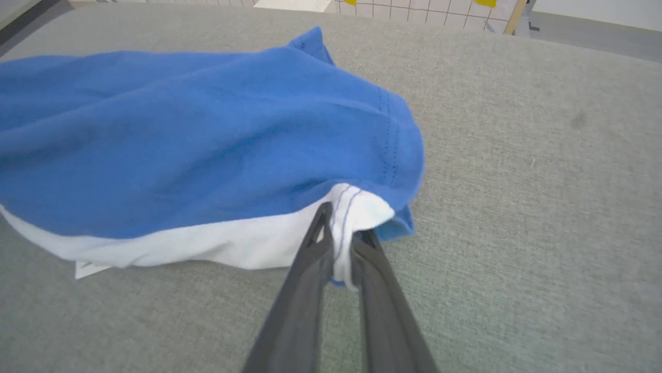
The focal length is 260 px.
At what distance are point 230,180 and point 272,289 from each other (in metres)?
0.059

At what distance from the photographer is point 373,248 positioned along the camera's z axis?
0.081 m

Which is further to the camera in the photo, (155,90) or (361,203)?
(155,90)

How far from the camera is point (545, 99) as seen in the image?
6.89 inches

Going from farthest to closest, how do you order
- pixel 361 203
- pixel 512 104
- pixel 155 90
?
pixel 512 104, pixel 155 90, pixel 361 203

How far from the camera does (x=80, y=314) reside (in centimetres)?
13.3

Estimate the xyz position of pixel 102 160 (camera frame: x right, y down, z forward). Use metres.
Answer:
(-0.111, -0.012, 0.120)

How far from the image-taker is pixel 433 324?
11.4 centimetres

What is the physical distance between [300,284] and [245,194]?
0.069m

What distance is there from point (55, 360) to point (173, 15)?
1.129 feet

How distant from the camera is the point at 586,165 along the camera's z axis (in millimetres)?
146

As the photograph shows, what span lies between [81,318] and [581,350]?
0.244 meters

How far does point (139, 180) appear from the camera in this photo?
119 millimetres

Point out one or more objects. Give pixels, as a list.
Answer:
- white band [206,248]

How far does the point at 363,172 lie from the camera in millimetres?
123

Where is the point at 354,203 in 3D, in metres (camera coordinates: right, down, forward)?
(0.008, 0.007, 0.093)

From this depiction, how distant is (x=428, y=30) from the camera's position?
23.3 centimetres

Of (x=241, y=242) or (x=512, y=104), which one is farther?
(x=512, y=104)
